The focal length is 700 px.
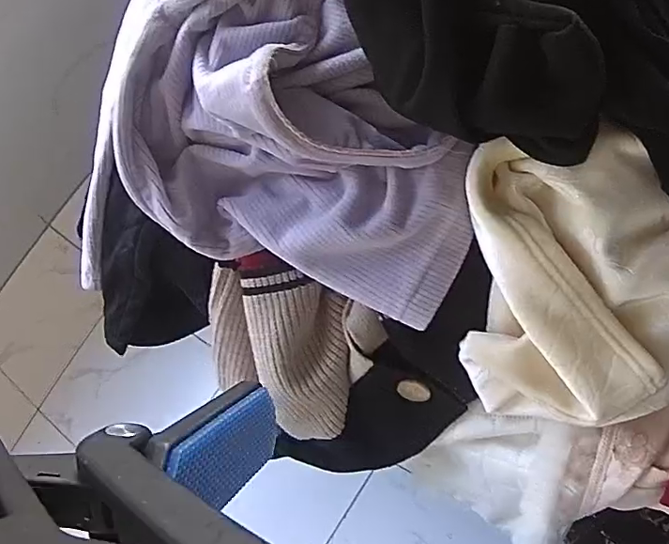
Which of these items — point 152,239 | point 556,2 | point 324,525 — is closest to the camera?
point 556,2

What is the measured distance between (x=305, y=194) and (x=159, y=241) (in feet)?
0.504

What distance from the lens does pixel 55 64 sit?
1322 millimetres

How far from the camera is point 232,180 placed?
0.511 m

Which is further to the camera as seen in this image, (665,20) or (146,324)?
(146,324)

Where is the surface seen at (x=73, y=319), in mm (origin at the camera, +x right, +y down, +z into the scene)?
(-538, 102, 1360)

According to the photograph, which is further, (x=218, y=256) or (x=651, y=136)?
(x=218, y=256)

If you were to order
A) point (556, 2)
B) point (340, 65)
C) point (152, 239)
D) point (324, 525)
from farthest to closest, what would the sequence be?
1. point (324, 525)
2. point (152, 239)
3. point (340, 65)
4. point (556, 2)

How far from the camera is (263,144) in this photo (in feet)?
1.553

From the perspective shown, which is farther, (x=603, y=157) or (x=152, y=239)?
(x=152, y=239)

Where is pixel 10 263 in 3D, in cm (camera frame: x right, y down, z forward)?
(-72.7, -0.7, 143.8)

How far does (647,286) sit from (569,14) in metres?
0.192

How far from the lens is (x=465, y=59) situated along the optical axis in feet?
1.288

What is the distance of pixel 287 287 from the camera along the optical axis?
52.3cm

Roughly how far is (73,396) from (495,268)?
3.498 feet

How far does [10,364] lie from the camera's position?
1347 millimetres

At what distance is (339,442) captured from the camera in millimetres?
604

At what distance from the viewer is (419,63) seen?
40.3cm

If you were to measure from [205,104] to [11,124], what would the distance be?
1.039 metres

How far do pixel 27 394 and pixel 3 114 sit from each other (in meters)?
0.545

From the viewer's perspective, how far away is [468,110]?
40.1cm

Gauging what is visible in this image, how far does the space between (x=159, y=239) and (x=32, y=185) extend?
995mm

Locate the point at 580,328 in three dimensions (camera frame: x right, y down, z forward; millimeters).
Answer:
(160, 39, 440)
